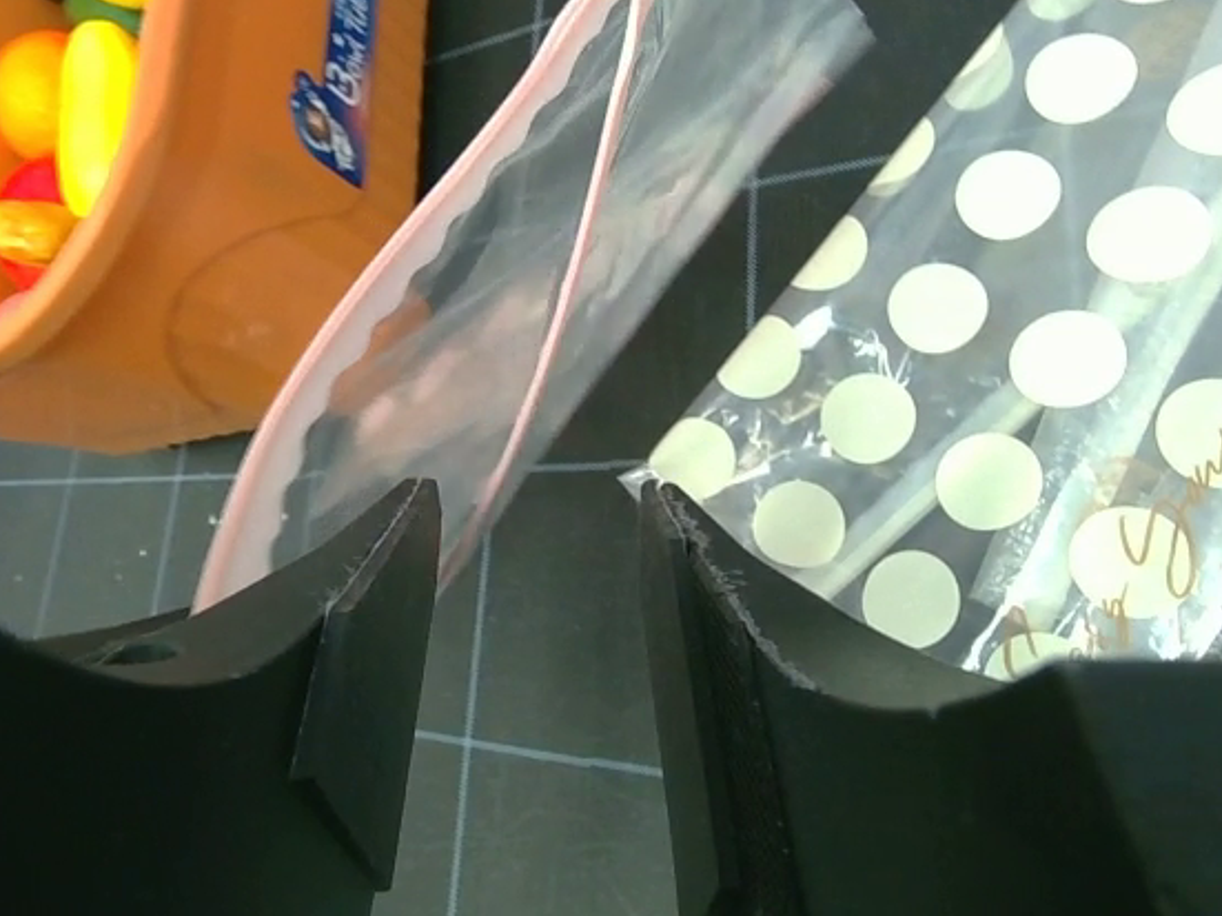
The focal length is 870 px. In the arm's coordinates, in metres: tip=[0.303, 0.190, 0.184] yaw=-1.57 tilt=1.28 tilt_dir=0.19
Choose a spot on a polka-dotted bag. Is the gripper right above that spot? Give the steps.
Polka-dotted bag: at (983, 429)
Going straight down, the gripper lands at: (810, 609)
Offset right in the picture: about 0.058 m
Offset up in the picture: about 0.048 m
Picture right, in the arm's axes = (cos(yaw), sin(yaw)) = (cos(-1.57), sin(-1.57)) = (0.001, -1.000)
Picture up, in the arm's axes = (-sin(yaw), cos(yaw)) = (1.000, 0.001)
Move = offset right * picture right + offset up * picture up = 0.058 * (0.001, -1.000) + 0.048 * (1.000, 0.001) = (0.048, -0.058) m
Target = tip + move = (0.303, 0.190) + (0.048, -0.058) = (0.351, 0.132) m
Distance to move = sqrt(0.048^2 + (-0.058)^2) = 0.075 m
Lined up (within 0.02 m)? 0.075 >= 0.02, so no
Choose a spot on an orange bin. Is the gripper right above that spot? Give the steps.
Orange bin: at (220, 245)
Going straight down, the gripper lands at: (810, 609)
Offset right in the picture: about -0.149 m
Offset up in the picture: about 0.115 m
Picture right, in the arm's axes = (cos(yaw), sin(yaw)) = (cos(-1.57), sin(-1.57)) = (0.001, -1.000)
Picture up, in the arm's axes = (-sin(yaw), cos(yaw)) = (1.000, 0.001)
Move = offset right * picture right + offset up * picture up = -0.149 * (0.001, -1.000) + 0.115 * (1.000, 0.001) = (0.115, 0.149) m
Target = tip + move = (0.303, 0.190) + (0.115, 0.149) = (0.418, 0.339) m
Distance to move = sqrt(0.115^2 + 0.149^2) = 0.188 m
Lined up (within 0.02 m)? 0.188 >= 0.02, so no
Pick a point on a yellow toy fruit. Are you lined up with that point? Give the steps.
Yellow toy fruit: at (100, 60)
Going straight down, the gripper lands at: (810, 609)
Offset right in the picture: about -0.265 m
Offset up in the picture: about 0.250 m
Picture right, in the arm's axes = (cos(yaw), sin(yaw)) = (cos(-1.57), sin(-1.57)) = (0.001, -1.000)
Picture up, in the arm's axes = (-sin(yaw), cos(yaw)) = (1.000, 0.001)
Move = offset right * picture right + offset up * picture up = -0.265 * (0.001, -1.000) + 0.250 * (1.000, 0.001) = (0.250, 0.265) m
Target = tip + move = (0.303, 0.190) + (0.250, 0.265) = (0.553, 0.455) m
Distance to move = sqrt(0.250^2 + 0.265^2) = 0.364 m
Lined up (within 0.02 m)? 0.364 >= 0.02, so no
